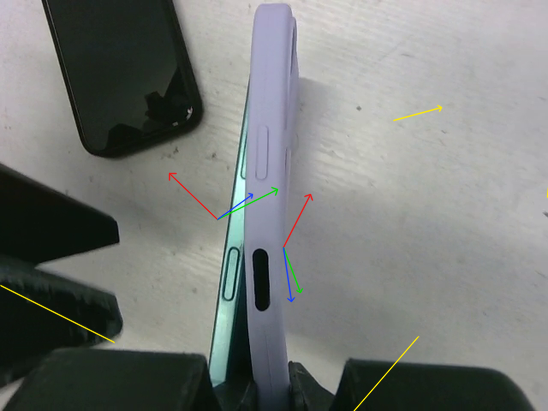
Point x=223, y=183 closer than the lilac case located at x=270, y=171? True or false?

False.

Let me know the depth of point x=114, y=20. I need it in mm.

163

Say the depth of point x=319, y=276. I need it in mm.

178

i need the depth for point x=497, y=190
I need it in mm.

156

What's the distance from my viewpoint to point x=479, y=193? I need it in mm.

158

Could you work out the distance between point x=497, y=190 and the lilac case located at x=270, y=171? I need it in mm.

121

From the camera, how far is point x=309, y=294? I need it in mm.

181

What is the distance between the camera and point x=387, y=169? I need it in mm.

163

